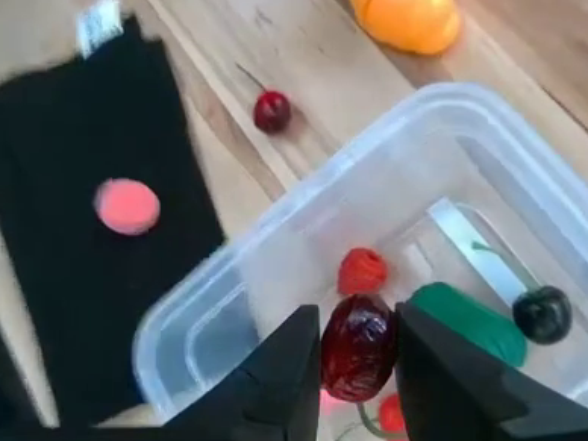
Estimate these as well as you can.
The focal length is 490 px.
(1) Camera distance of the spot at pixel 47,143?
(A) 325 mm
(B) 174 mm
(C) 93 mm
Solution: (A)
(2) the camera and the spot at pixel 131,181 less than 800 mm apart?
(A) Yes
(B) No
Solution: (A)
(3) Tell me how far into the scene the spot at pixel 226,270 sits, measured from the camera.
(A) 194 mm
(B) 132 mm
Solution: (A)
(4) Do you think the spot at pixel 311,202 or the spot at pixel 450,15 is closer to the camera?
(A) the spot at pixel 450,15
(B) the spot at pixel 311,202
Solution: (B)
(5) What depth does the camera see the spot at pixel 487,332 at?
(A) 202 mm
(B) 374 mm
Solution: (A)
(6) Depth of the spot at pixel 78,231 from the viewer?
(A) 666 mm
(B) 315 mm
(C) 1407 mm
Solution: (B)
(7) what is distance between the spot at pixel 311,202 and the spot at pixel 47,143
(A) 219 mm
(B) 432 mm
Solution: (A)
(8) Calculate the distance from the spot at pixel 131,181 to the spot at pixel 226,270.
(A) 15 mm
(B) 69 mm
(C) 148 mm
(D) 32 mm
Solution: (C)
